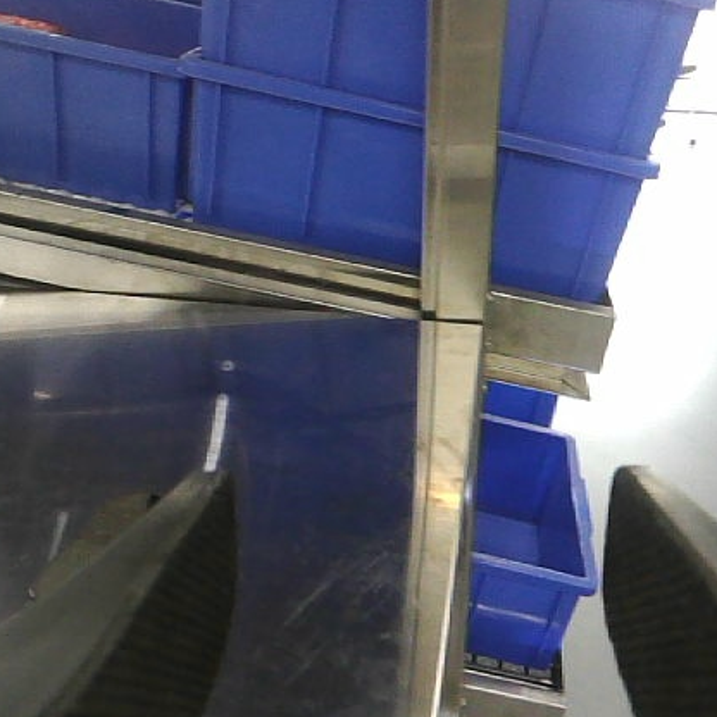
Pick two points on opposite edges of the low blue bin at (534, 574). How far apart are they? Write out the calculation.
Physical size ≈ 37.6 cm
Edges: (529, 665), (543, 428)
Size in pixels = √((543 - 529)² + (665 - 428)²) = 237 px
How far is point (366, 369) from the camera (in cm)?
72.2
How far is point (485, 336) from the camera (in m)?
0.800
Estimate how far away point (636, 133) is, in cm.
82.1
